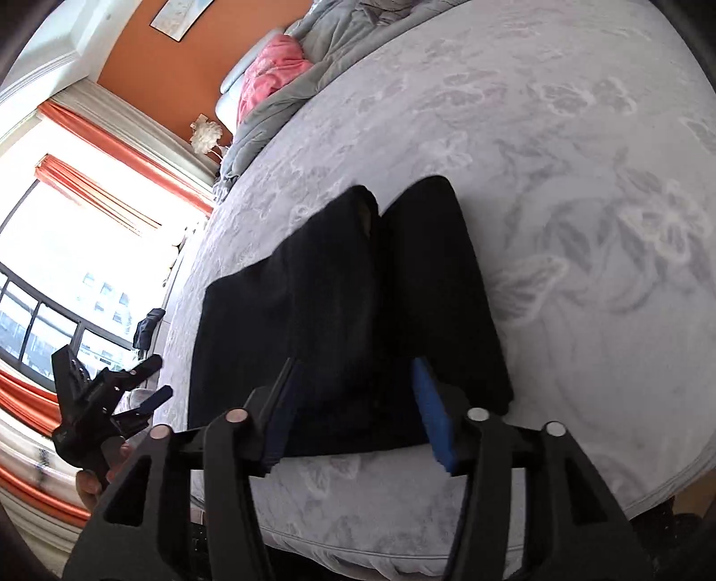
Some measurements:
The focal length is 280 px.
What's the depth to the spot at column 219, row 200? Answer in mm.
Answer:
Roughly 1020 millimeters.
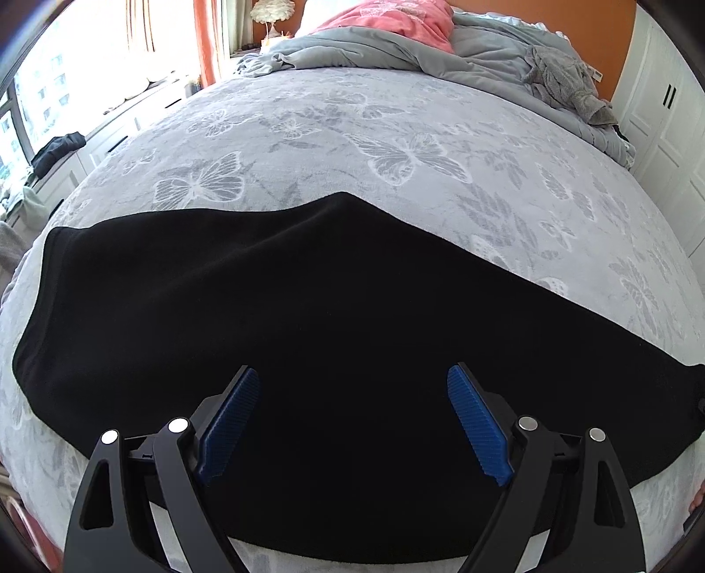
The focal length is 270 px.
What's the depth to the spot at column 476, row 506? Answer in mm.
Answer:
Roughly 111 millimeters.
